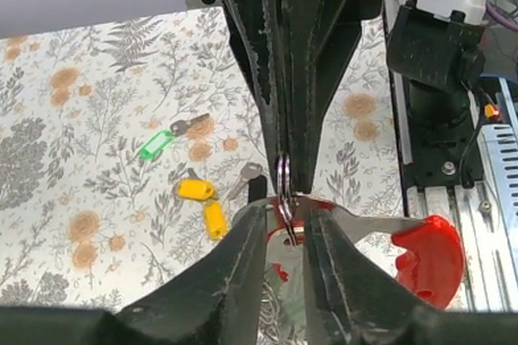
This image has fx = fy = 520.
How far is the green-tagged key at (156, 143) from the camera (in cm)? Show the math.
True size ~ 4.8 cm
Edges: (142, 158), (169, 131)
Size in the image = sqrt((169 - 142)**2 + (158 - 131)**2) = 38 px
Distance = focal length * true size / size in the image = 520 * 4.8 / 38 = 65.7 cm
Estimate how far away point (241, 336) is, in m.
0.081
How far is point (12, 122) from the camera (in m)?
0.733
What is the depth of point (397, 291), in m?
0.085
